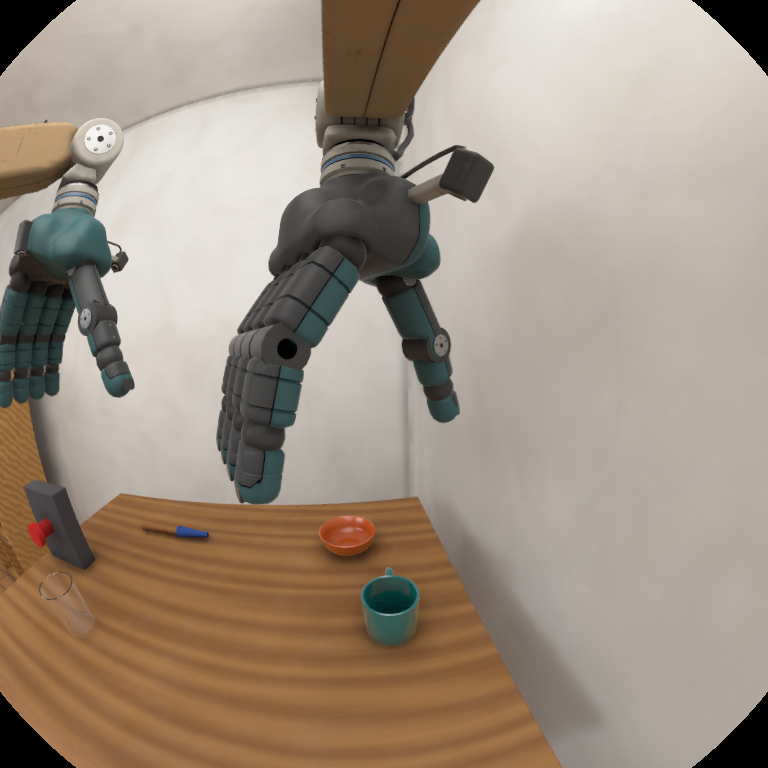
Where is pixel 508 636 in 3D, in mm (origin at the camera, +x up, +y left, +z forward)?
(-449, -222, 359)

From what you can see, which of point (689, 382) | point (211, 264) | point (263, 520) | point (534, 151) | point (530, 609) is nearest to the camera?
point (689, 382)

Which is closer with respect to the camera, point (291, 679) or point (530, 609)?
point (291, 679)

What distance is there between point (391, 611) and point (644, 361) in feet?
1.375

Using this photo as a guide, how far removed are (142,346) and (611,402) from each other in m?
1.513

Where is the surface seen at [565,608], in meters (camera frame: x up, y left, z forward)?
(-0.282, -0.228, 0.247)

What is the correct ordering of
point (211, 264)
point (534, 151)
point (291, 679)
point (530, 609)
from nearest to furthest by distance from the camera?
point (291, 679), point (534, 151), point (530, 609), point (211, 264)

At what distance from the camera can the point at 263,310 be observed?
0.153 meters

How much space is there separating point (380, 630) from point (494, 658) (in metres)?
0.147

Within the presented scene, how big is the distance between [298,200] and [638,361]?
0.293 meters

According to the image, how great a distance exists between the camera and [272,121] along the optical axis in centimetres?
93.2

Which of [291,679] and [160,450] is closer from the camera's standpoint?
[291,679]

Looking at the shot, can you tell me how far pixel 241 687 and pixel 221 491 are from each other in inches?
44.01

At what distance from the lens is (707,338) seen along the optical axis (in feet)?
0.385

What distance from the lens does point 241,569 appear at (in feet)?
1.308

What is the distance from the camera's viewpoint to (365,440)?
46.77 inches

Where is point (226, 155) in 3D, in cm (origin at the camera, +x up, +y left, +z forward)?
(103.9, 71.6, 93.1)

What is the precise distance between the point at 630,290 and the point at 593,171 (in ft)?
0.431

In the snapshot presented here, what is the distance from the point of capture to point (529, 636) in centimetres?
30.2

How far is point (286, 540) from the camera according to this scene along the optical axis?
0.498m

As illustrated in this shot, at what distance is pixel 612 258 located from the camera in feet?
0.664

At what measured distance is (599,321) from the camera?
0.769 ft

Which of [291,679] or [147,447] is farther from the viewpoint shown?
[147,447]
